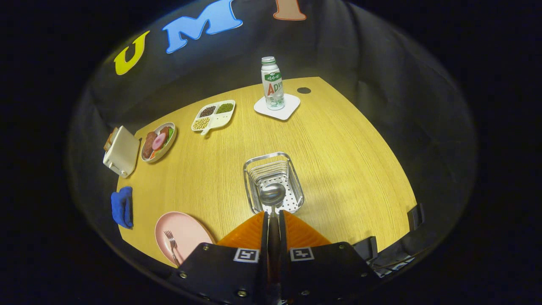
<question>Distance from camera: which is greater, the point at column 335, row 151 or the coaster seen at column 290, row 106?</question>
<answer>The coaster seen at column 290, row 106</answer>
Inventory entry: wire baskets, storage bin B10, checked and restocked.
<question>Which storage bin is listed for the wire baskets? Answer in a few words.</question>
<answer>Bin B10</answer>
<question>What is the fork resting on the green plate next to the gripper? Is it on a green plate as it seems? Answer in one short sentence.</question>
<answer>The plate with the fork on it is pink, not green.</answer>
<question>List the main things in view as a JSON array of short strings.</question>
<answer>["wooden table", "bottle", "white coaster", "divided tray with food", "plate of food", "toaster", "blue object", "pink plate", "fork", "basket", "ladle or spoon", "gripper", "large colored letters"]</answer>
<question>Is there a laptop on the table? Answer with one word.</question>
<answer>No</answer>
